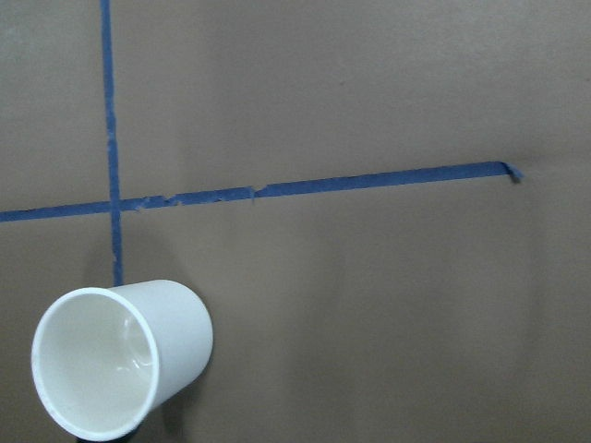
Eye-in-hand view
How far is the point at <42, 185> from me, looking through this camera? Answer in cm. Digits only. 39
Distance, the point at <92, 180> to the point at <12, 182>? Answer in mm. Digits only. 88
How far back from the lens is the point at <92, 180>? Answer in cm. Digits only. 37
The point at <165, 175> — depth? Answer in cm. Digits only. 35
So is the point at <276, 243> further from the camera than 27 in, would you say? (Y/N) N.
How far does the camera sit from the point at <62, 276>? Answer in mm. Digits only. 377
